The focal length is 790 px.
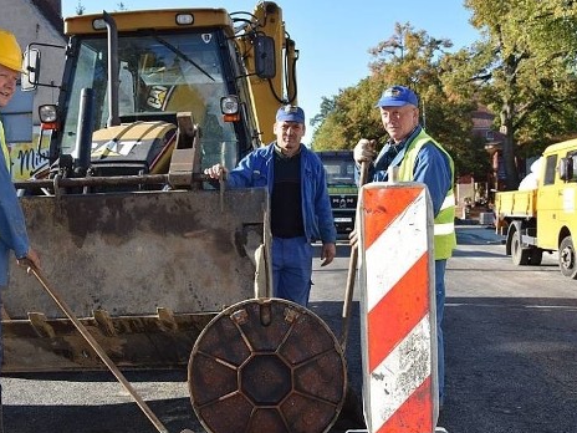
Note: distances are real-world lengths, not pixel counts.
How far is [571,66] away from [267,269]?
21826mm

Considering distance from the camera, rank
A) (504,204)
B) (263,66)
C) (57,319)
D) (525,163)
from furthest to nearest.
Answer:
(525,163) > (504,204) > (263,66) > (57,319)

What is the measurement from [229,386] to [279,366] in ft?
0.83

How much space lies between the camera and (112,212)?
454 cm

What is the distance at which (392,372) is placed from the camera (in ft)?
10.1

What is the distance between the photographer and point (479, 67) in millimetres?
35105

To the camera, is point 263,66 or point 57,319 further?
point 263,66

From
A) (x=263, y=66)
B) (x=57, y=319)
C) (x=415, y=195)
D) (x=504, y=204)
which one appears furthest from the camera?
(x=504, y=204)

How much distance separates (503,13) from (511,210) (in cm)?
1988

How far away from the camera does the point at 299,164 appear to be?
5.31 meters

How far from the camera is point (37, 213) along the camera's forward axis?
455 cm

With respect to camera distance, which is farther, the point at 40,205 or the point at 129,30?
the point at 129,30

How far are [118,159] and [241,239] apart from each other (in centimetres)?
146

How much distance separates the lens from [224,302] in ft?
14.9

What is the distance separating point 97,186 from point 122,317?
828 millimetres

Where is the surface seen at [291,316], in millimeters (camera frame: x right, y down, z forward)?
(14, 472, 3746)

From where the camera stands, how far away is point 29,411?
5.09 m

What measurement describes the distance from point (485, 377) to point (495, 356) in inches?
30.3

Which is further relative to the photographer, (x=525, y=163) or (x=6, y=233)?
(x=525, y=163)

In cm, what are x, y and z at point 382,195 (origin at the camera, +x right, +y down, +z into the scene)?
(37, -8, 312)

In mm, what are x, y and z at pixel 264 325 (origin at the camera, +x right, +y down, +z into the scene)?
(-115, 514, 3752)

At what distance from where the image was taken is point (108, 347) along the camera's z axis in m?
4.52

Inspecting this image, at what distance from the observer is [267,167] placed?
5.28 m
